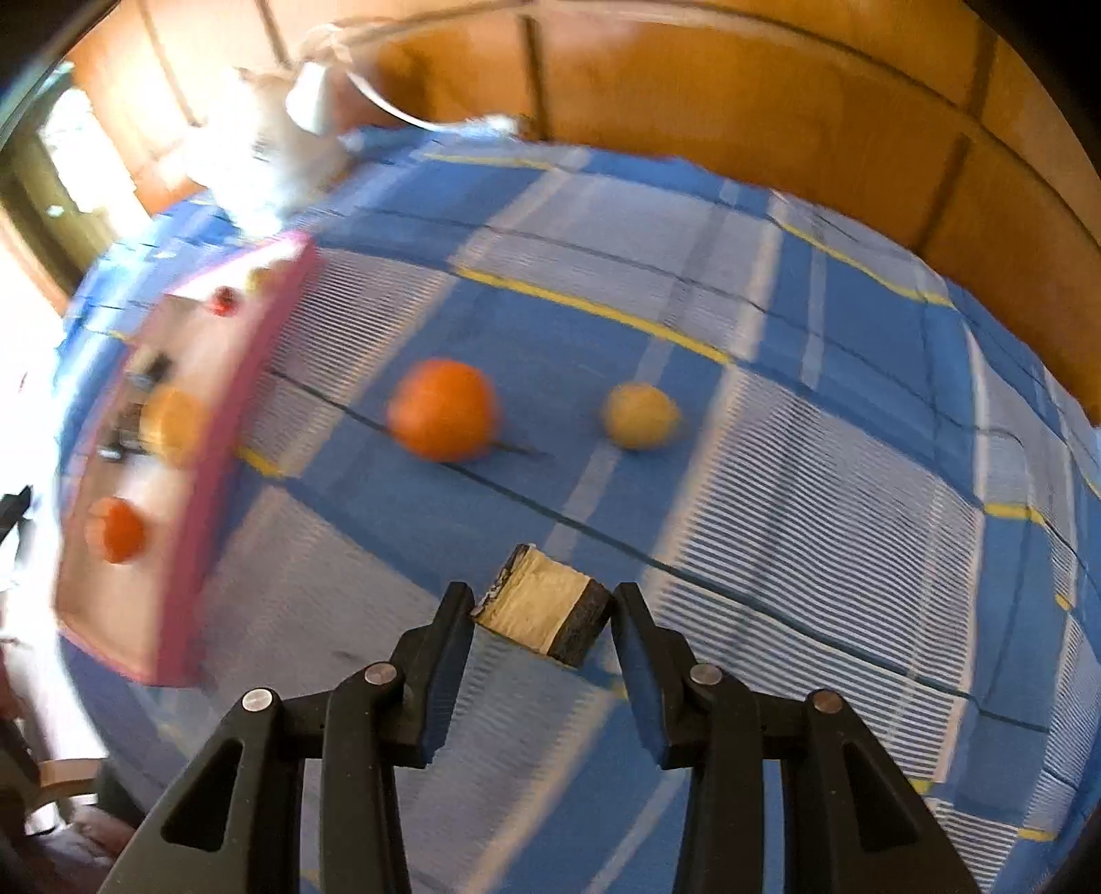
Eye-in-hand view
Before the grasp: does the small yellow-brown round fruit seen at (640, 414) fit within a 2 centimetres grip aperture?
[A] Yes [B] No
[B] No
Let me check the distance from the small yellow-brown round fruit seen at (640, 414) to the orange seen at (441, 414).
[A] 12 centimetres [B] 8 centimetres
[B] 8 centimetres
